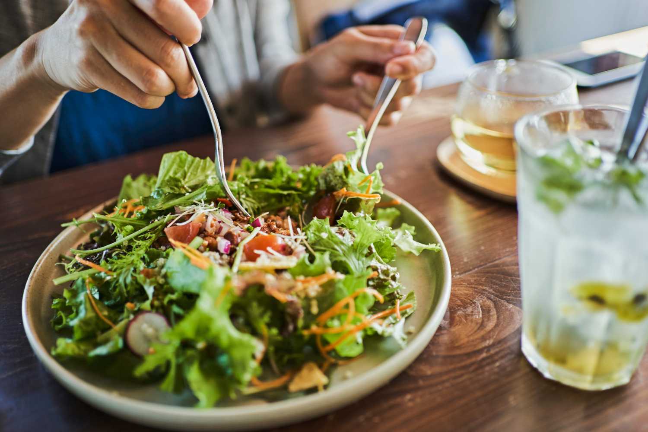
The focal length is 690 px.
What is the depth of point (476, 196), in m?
0.536
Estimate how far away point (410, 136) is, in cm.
65.5
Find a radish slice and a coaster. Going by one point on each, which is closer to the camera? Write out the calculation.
Radish slice: at (146, 331), depth ≈ 36.6 cm
Coaster: at (474, 176), depth ≈ 55.6 cm
Depths: 36.6 < 55.6
Answer: radish slice
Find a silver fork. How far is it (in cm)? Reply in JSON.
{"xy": [214, 128], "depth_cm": 44.6}
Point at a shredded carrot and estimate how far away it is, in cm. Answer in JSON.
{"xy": [364, 325], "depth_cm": 36.6}
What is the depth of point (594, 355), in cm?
33.8
